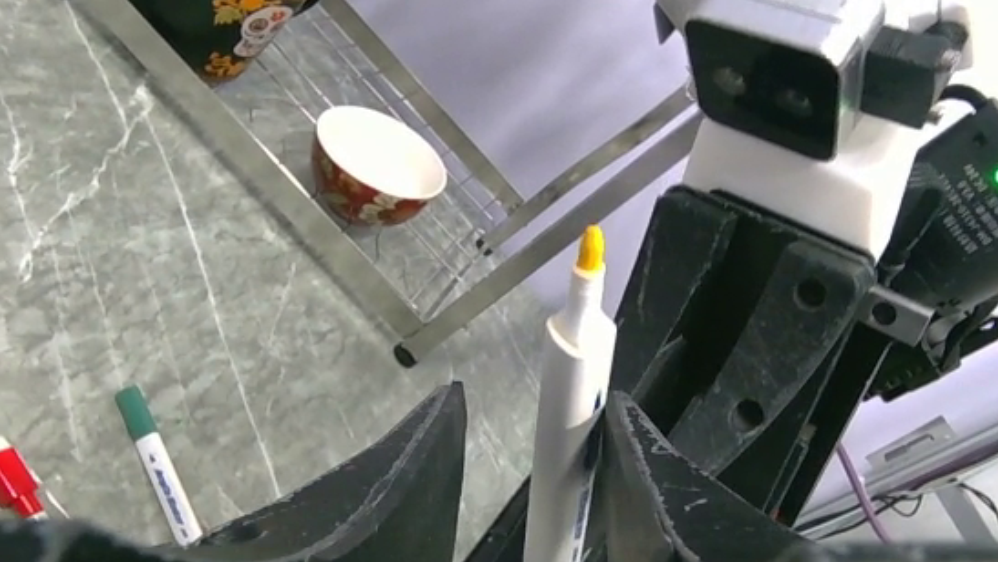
Question: From the camera's view, which of left or right makes the statement 'the dark green cap at 130,400 lies to the ___ of the yellow cap at 592,250' untrue?
[A] left
[B] right
Answer: B

Question: Would pushing the yellow cap at 592,250 to the right, as seen from the camera, move it toward the red cap at 15,497?
[A] yes
[B] no
Answer: B

Question: Is the sign of range_to(the yellow cap at 592,250) minus range_to(the dark green cap at 130,400) negative or positive?
[A] negative
[B] positive
Answer: A

Question: If a plan requires the dark green cap at 130,400 to be left of the gripper in the camera view, is that requirement met?
[A] no
[B] yes
Answer: B

